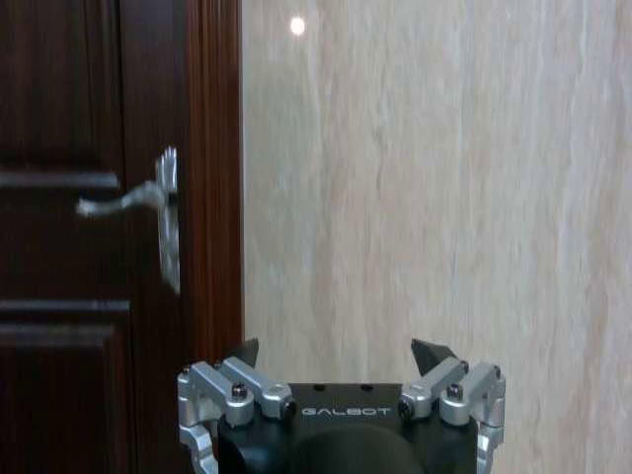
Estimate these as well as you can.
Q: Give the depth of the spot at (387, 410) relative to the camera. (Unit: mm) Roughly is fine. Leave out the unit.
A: 126
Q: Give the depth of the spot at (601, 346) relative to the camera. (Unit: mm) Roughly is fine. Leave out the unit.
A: 393
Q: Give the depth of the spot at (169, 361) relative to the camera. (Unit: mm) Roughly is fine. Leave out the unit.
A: 481
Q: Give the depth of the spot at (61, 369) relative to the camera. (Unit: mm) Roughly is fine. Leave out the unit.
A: 478
